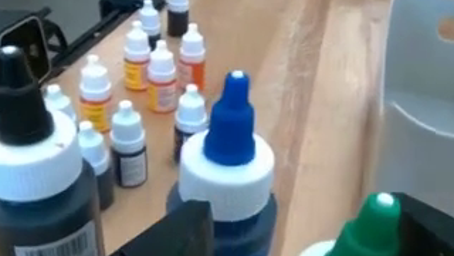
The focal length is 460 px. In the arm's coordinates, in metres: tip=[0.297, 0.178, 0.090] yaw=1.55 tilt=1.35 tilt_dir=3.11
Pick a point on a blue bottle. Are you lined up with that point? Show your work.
Blue bottle: at (229, 224)
Spot straight below the gripper: below the image
Gap right in the image ≈ -0.017 m
Gap up in the image ≈ 0.014 m
Image right, in the arm's axes = (cos(yaw), sin(yaw)) = (cos(1.55), sin(1.55)) = (0.021, 1.000)
Image up, in the arm's axes = (-sin(yaw), cos(yaw)) = (-1.000, 0.021)
Move = gap right × image right + gap up × image up = -0.017 × (0.021, 1.000) + 0.014 × (-1.000, 0.021) = (-0.014, -0.017) m
Goal = tip + move = (0.297, 0.178) + (-0.014, -0.017) = (0.283, 0.161) m
Distance to move = √((-0.014)² + (-0.017)²) = 0.022 m
Lined up (within 0.02 m)? 0.022 ≥ 0.02, so no
